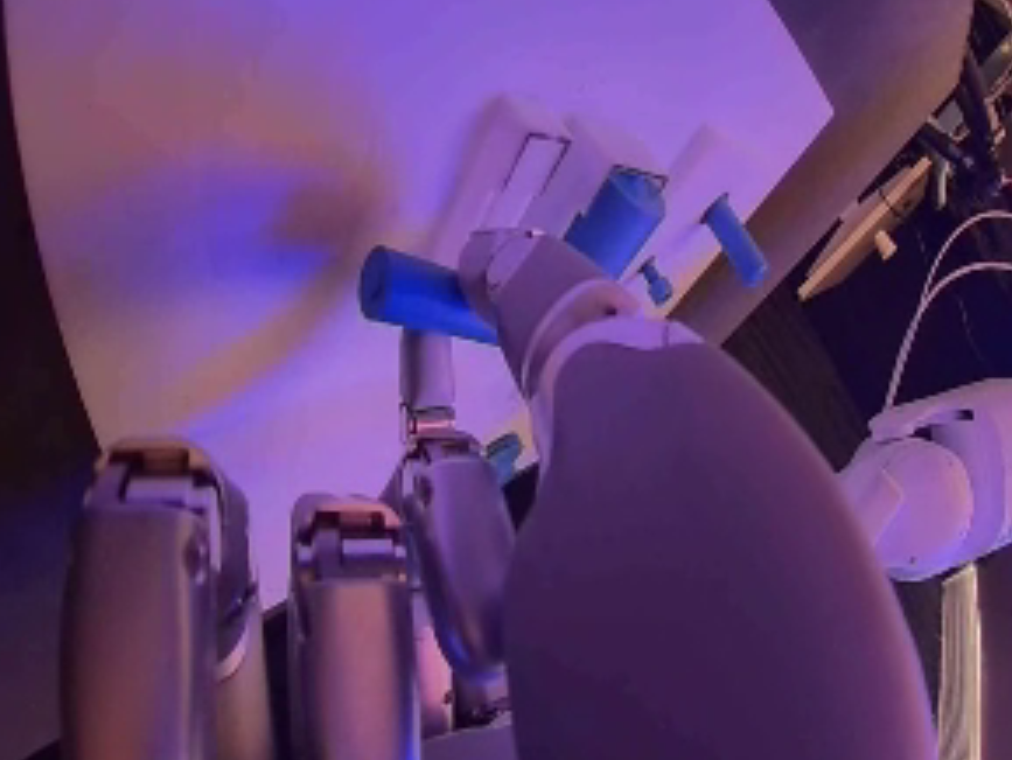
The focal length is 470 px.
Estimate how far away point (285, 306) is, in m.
0.122
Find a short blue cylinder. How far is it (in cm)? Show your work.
Position in the image: (625, 211)
Edge pixels: (594, 199), (647, 239)
Size in pixels = sqrt((647 - 594)^2 + (239 - 199)^2) = 66 px
Physical size: about 2.2 cm
Depth = focal length * physical size / size in pixels = 470 * 2.2 / 66 = 15.7 cm
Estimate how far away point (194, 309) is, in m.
0.101
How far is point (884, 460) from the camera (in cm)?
29.7
